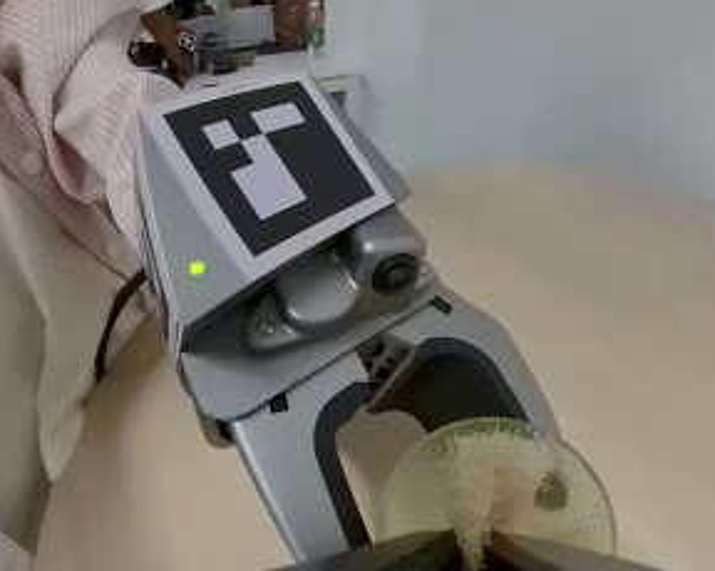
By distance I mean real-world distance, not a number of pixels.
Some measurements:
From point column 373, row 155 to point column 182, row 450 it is 0.23 metres.
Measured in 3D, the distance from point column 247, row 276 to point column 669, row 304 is 0.37 metres.
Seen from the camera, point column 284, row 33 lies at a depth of 2.29 metres.
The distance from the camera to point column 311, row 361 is 0.13 metres.
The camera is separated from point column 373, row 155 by 0.14 metres.
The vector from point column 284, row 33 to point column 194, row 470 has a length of 2.69 metres.
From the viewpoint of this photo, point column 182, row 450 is 0.25 metres away.
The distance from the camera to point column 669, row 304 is 0.28 metres.
